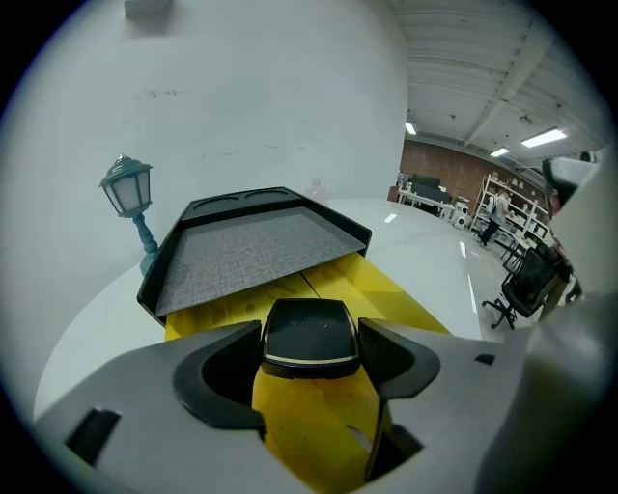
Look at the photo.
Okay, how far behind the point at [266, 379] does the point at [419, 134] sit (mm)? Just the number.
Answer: 3637
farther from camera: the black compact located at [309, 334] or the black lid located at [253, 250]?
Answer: black lid
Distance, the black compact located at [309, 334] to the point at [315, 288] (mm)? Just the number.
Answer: 84
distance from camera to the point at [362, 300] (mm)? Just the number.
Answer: 160
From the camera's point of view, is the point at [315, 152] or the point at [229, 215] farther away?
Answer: point at [315, 152]
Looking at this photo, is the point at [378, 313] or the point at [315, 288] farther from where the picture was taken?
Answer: point at [315, 288]
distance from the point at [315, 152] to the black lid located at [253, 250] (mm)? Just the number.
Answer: 483
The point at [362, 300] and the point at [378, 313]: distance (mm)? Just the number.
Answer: 23
